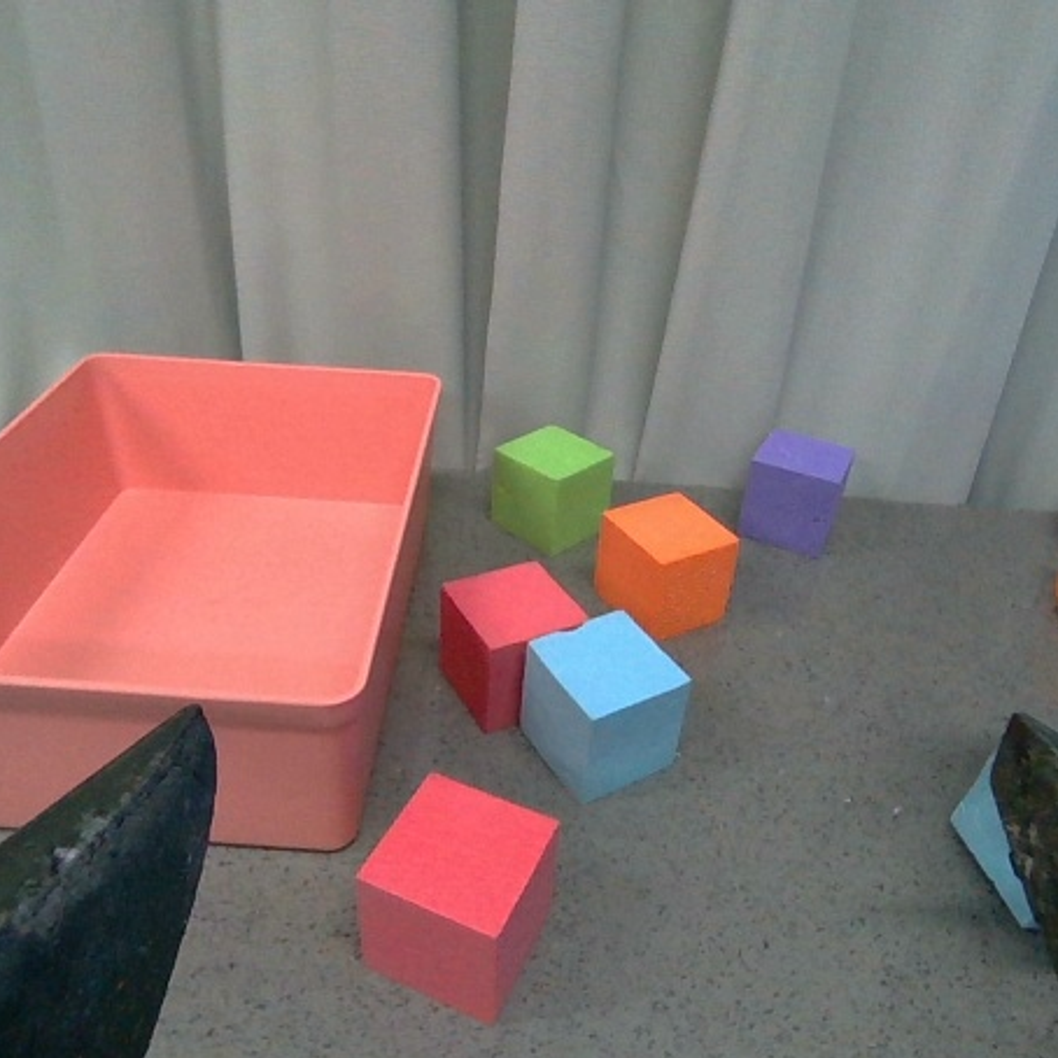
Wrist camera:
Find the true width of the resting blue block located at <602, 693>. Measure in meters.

My estimate is 0.085 m.

